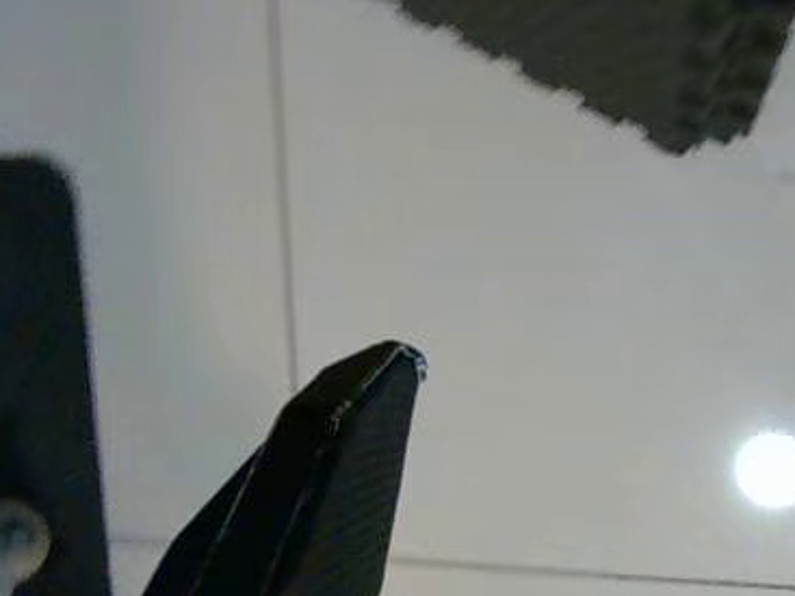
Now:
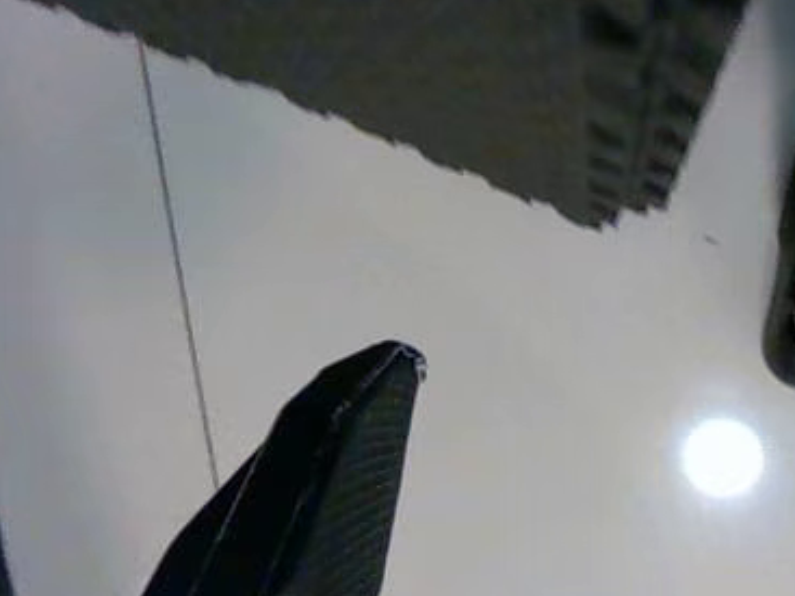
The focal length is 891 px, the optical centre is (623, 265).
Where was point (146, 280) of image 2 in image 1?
[252, 176]
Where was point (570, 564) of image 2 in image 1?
[619, 487]
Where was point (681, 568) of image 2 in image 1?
[726, 502]
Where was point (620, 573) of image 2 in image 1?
[667, 500]
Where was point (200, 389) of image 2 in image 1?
[289, 283]
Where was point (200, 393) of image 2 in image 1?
[289, 287]
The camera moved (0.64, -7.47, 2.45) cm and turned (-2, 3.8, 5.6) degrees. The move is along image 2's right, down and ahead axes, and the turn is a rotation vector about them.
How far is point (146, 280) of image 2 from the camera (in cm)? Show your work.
In image 1: (252, 176)
Lens distortion: small
Without the rotation = (252, 176) rotated by (2, -3.8, -5.6) degrees = (170, 182)
Disparity in y = 182 - 280 = -98 px
Pixels from centre = 182 - 265 = -83 px
Depth = (focal length × move down - pixels from centre × move ahead) / disparity = (891 × (-7.47) - (-83) × 2.45) / (-98) = (-6655.77 - (-203.35)) / (-98) = -6452.42 / (-98) = 65.8 cm
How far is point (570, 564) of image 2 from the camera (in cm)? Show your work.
In image 1: (619, 487)
Lens distortion: small
Without the rotation = (619, 487) rotated by (2, -3.8, -5.6) degrees = (580, 457)
Disparity in y = 457 - 564 = -107 px
Pixels from centre = 457 - 265 = 192 px
Depth = (focal length × move down - pixels from centre × move ahead) / disparity = (891 × (-7.47) - 192 × 2.45) / (-107) = (-6655.77 - 470.4) / (-107) = -7126.17 / (-107) = 66.6 cm
